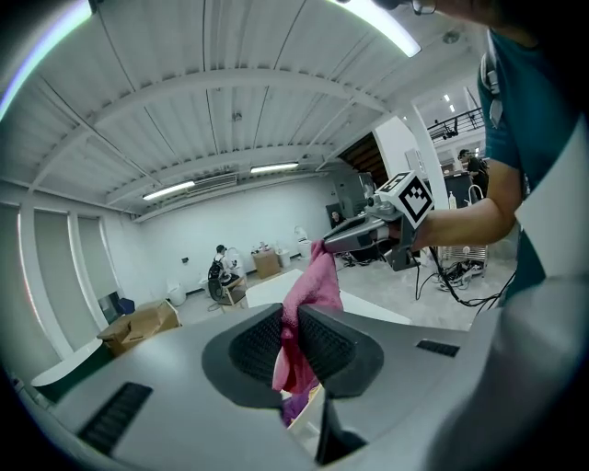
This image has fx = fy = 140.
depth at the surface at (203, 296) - 3.3 m
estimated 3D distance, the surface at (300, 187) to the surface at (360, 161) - 2.3 m
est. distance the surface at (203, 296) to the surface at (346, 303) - 3.9 m
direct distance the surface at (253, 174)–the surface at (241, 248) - 2.4 m
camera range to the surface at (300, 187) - 5.0 m
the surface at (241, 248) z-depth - 4.2 m
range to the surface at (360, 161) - 4.1 m
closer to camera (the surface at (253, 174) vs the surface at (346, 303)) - The surface at (346, 303)
